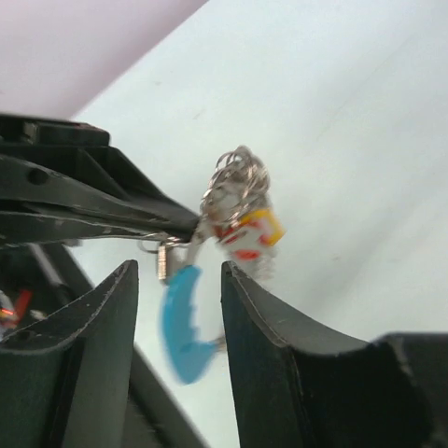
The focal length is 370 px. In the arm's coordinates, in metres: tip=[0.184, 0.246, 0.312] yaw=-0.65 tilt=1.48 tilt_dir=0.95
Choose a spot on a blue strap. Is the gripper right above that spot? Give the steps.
Blue strap: pixel (183, 322)
Spot straight below the gripper: (275, 389)
Offset right in the picture ~ -0.016 m
Offset up in the picture ~ -0.006 m, ignoring height (the point only appears above the landing spot because of the viewpoint)
Picture right, in the arm's axes = (cos(yaw), sin(yaw)) = (cos(-0.65), sin(-0.65)) = (0.796, -0.605)
Picture up, in the arm's axes = (-sin(yaw), cos(yaw)) = (0.605, 0.796)
Move = offset right * picture right + offset up * picture up = -0.016 * (0.796, -0.605) + (-0.006) * (0.605, 0.796) = (-0.016, 0.005) m
Goal = tip + move = (0.184, 0.246) + (-0.016, 0.005) = (0.168, 0.251) m
Length of the move = sqrt((-0.016)**2 + 0.005**2) = 0.017 m
Lined up (within 0.02 m)? 0.017 < 0.02, so yes
